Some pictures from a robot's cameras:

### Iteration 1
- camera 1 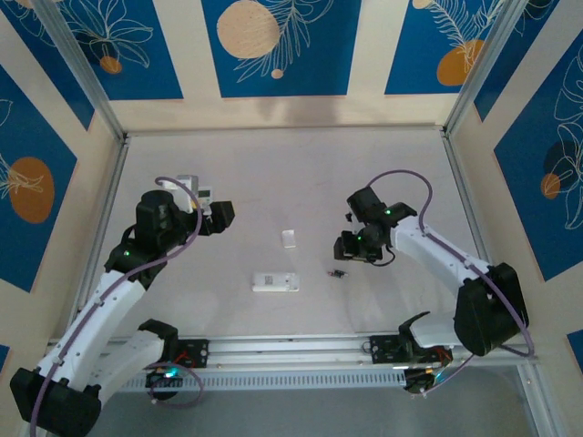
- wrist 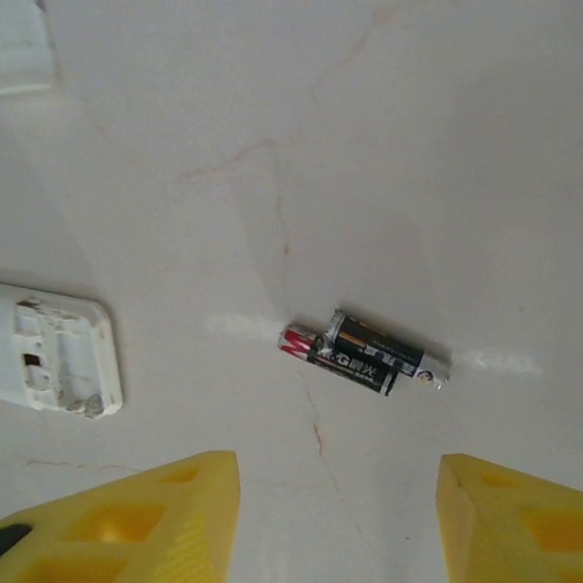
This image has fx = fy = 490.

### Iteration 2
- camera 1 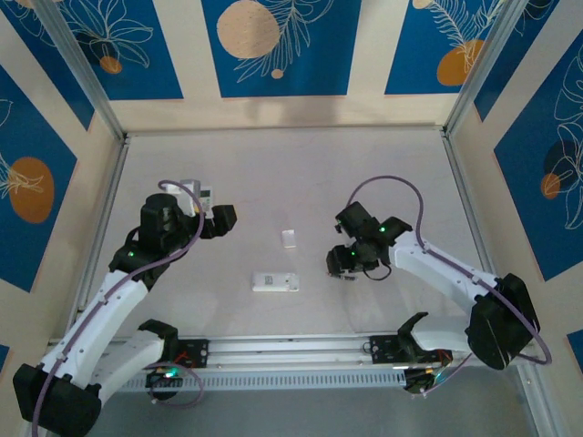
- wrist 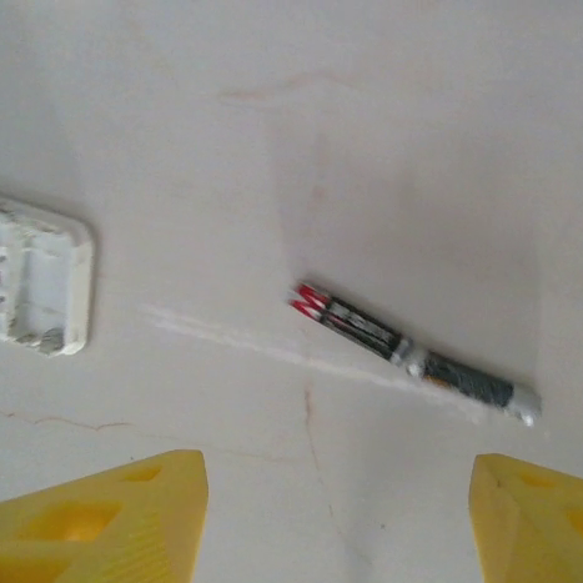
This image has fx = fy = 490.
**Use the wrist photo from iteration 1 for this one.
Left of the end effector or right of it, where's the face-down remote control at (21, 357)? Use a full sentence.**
To center on the face-down remote control at (21, 357), the arm must translate left.

